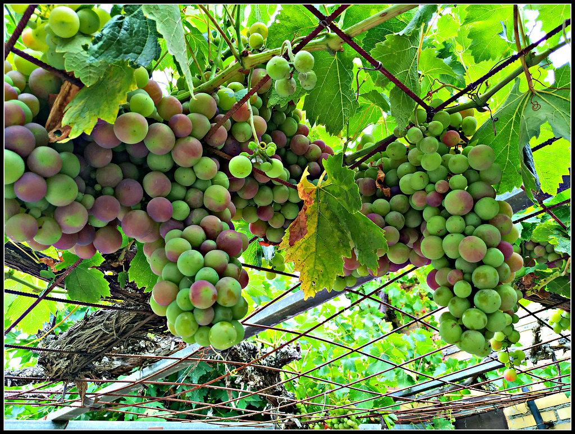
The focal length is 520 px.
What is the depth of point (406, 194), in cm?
39.6
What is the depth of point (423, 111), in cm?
38.0
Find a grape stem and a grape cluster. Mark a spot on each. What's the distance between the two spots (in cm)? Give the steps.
Grape stem: at (312, 46), depth ≈ 34.9 cm
Grape cluster: at (137, 204), depth ≈ 32.6 cm
Offset across the image ≈ 15.3 cm
Depth offset = 34.9 - 32.6 = 2.3 cm
Total distance = √(offset across the image² + depth offset²) = √(15.3² + 2.3²) = 15.5 cm
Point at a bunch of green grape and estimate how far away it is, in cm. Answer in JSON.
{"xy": [447, 226], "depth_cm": 35.9}
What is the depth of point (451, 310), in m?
0.343
